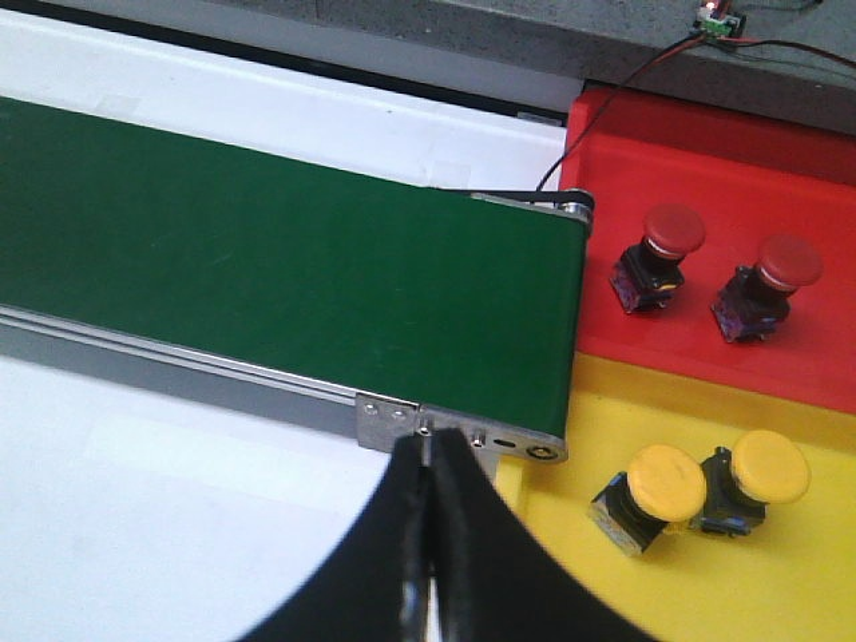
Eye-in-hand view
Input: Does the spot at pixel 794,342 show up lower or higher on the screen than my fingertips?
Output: In the picture, the spot at pixel 794,342 appears higher than the fingertips.
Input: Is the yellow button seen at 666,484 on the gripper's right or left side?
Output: The answer is right.
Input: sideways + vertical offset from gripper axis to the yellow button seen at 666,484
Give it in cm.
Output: The gripper should go 11.4cm to the right and 12.4cm down.
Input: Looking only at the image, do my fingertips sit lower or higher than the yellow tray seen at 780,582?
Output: In the image, the fingertips appear higher than the yellow tray seen at 780,582.
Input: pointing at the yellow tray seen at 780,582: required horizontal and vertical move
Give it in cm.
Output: Roughly 19.6cm to the right and 20.6cm down.
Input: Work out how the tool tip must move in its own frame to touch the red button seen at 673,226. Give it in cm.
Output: In the end effector's own frame, reaching the red button seen at 673,226 takes a move of 15.1cm to the right, 2.8cm down and 30.7cm forward.
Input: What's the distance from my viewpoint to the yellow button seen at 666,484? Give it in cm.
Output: 32.3cm.
